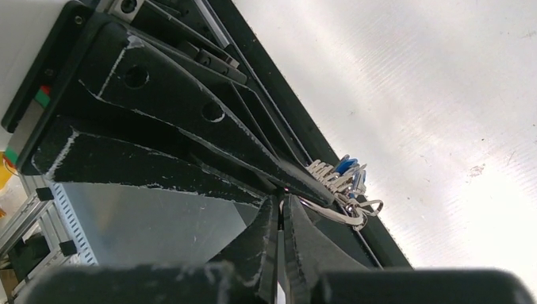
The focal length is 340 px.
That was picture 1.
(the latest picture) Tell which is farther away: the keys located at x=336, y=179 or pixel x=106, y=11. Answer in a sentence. Of the keys located at x=336, y=179 and pixel x=106, y=11, the one with the larger depth is the keys located at x=336, y=179.
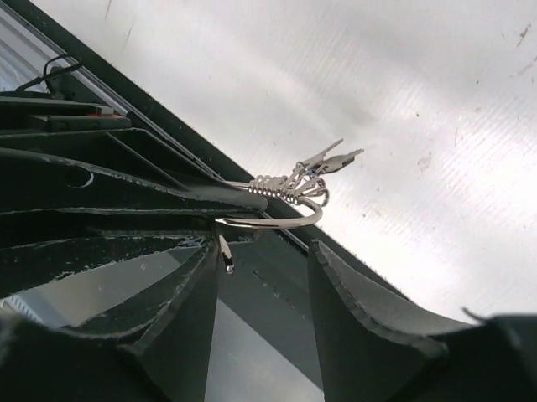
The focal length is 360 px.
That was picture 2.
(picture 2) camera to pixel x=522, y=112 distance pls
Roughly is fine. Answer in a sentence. Looking through the camera, pixel x=522, y=112 is about 28 centimeters away.
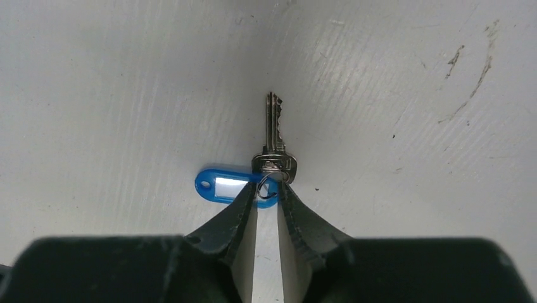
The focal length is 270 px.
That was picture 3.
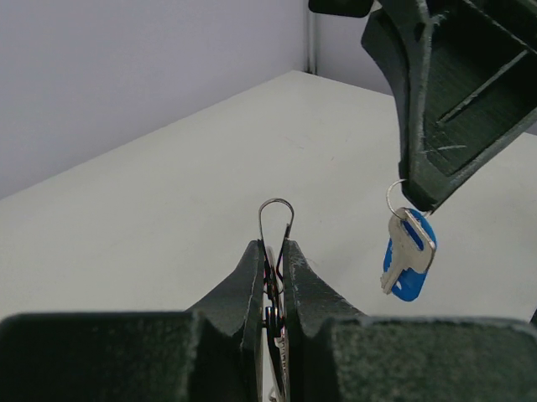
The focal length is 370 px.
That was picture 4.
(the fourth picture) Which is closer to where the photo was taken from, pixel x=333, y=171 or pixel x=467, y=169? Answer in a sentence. Pixel x=333, y=171 and pixel x=467, y=169 differ in depth, and the closer of them is pixel x=467, y=169.
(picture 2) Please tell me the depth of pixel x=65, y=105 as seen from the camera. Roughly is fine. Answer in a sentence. In camera coordinates, pixel x=65, y=105 has a depth of 16 centimeters.
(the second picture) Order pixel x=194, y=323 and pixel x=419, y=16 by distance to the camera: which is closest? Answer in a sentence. Between pixel x=194, y=323 and pixel x=419, y=16, the one more in the foreground is pixel x=194, y=323.
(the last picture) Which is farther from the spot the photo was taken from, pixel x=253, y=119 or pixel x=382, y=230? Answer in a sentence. Of pixel x=253, y=119 and pixel x=382, y=230, the camera is farther from pixel x=253, y=119.
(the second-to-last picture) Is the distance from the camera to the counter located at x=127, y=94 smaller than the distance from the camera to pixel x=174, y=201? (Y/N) Y
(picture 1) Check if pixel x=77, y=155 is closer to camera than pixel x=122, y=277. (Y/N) N
